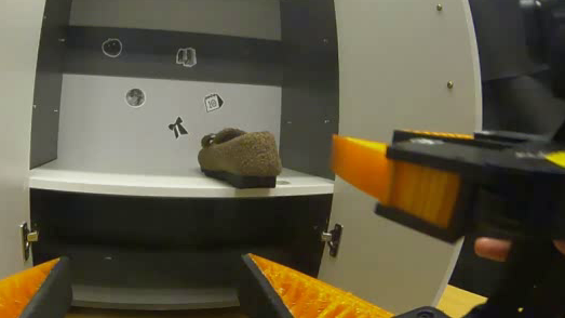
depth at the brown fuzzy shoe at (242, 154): 17.3 inches
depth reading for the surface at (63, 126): 24.6 inches
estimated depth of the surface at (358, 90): 19.1 inches
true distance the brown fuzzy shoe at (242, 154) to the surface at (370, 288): 10.6 inches
